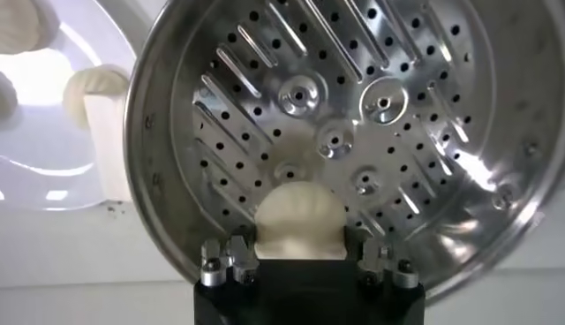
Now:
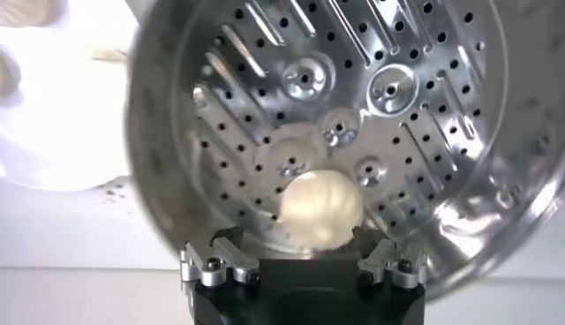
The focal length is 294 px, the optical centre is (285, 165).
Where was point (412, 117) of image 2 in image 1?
[405, 127]
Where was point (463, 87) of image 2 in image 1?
[454, 96]
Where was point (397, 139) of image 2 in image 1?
[392, 149]
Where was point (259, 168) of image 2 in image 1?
[258, 183]
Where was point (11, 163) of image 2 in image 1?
[11, 186]
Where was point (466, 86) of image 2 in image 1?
[456, 95]
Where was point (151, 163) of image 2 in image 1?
[153, 189]
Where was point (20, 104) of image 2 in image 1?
[17, 128]
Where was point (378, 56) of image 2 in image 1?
[369, 72]
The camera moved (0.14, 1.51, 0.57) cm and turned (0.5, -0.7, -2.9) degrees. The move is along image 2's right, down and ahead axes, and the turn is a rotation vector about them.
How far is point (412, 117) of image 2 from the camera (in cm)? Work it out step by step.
Match in image 1: (405, 127)
Lens distortion: small
Without the rotation = (405, 127) rotated by (-0.5, 0.7, 2.9) degrees = (411, 136)
Shift in y = 136 - 117 = 19 px
Pixels from centre = 136 - 165 = -29 px
Depth = (focal length * move down - pixels from centre * move ahead) / shift = (294 * 1.51 - (-29) * 0.57) / 19 = (443.94 - (-16.53)) / 19 = 460.47 / 19 = 24.2 cm
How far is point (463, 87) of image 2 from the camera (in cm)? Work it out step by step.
Match in image 1: (454, 96)
Lens distortion: small
Without the rotation = (454, 96) rotated by (-0.5, 0.7, 2.9) degrees = (462, 107)
Shift in y = 107 - 87 = 20 px
Pixels from centre = 107 - 165 = -58 px
Depth = (focal length * move down - pixels from centre * move ahead) / shift = (294 * 1.51 - (-58) * 0.57) / 20 = (443.94 - (-33.06)) / 20 = 477 / 20 = 23.9 cm
